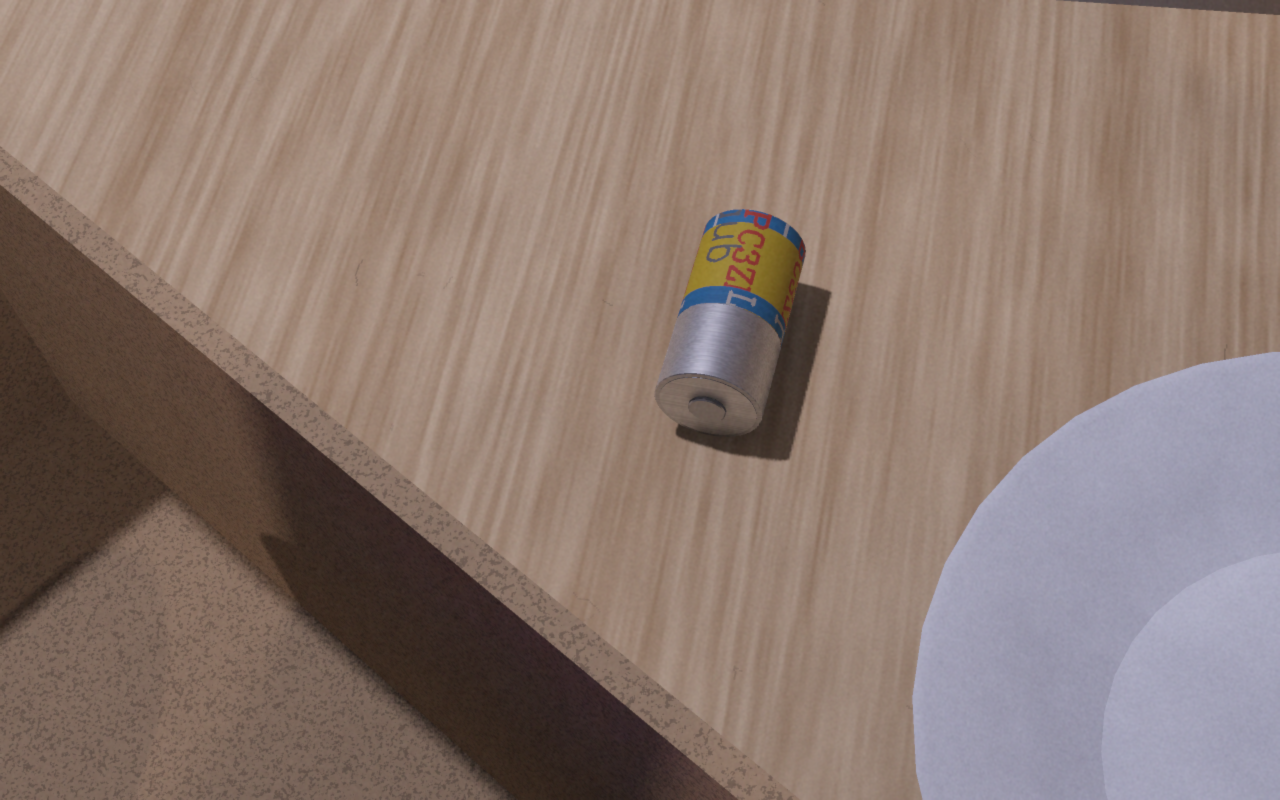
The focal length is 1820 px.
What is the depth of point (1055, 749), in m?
0.377
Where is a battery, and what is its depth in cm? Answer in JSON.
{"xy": [731, 324], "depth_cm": 42.3}
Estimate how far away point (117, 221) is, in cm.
49.2
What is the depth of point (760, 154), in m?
0.485
